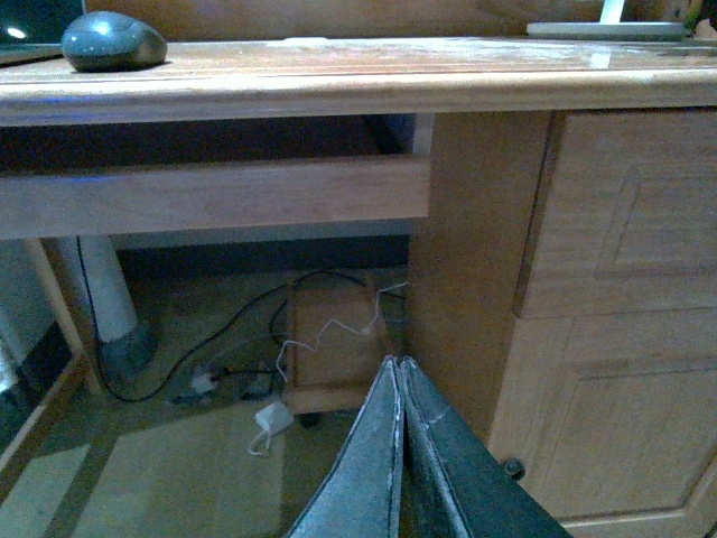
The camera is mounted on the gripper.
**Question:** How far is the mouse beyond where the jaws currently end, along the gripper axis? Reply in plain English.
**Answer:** The axial distance from the jaws to the mouse is 11.8 inches.

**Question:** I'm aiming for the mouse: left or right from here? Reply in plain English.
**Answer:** Relative to the end effector, the mouse falls on the left.

